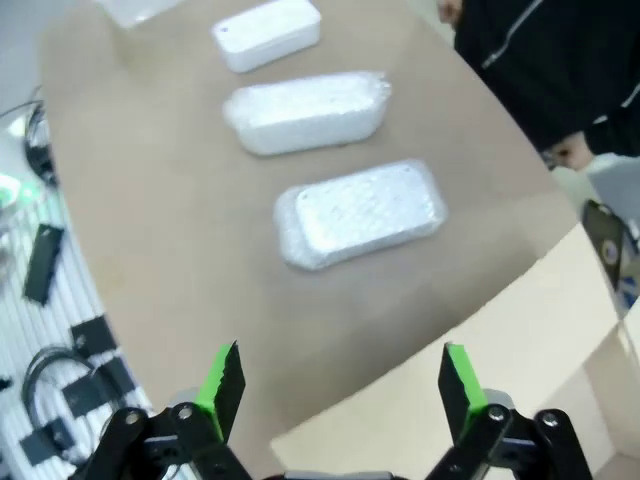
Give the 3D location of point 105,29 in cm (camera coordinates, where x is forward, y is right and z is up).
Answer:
(46.7, -37.4, 38.1)

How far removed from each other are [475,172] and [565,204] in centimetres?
14.9

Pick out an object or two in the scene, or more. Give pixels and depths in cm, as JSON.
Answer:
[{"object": "smooth white block", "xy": [267, 33], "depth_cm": 40.6}]

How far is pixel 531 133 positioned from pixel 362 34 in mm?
362

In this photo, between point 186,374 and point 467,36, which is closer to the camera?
point 186,374

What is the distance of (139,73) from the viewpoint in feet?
1.461

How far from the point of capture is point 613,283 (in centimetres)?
130.5

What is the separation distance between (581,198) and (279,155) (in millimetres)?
1619

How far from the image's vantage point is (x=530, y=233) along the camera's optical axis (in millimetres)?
411

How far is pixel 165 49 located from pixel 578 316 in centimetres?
62.5

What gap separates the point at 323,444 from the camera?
0.805 feet

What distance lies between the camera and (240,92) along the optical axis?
35.3 centimetres

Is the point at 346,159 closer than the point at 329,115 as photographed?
No

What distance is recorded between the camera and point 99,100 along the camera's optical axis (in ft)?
1.432

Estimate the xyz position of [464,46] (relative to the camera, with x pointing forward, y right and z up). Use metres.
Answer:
(0.586, 0.278, 0.391)

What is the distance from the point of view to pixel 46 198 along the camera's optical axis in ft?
1.834

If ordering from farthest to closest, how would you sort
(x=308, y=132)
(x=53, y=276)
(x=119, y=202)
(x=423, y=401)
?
(x=53, y=276), (x=119, y=202), (x=308, y=132), (x=423, y=401)

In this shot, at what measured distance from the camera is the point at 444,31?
1491 millimetres
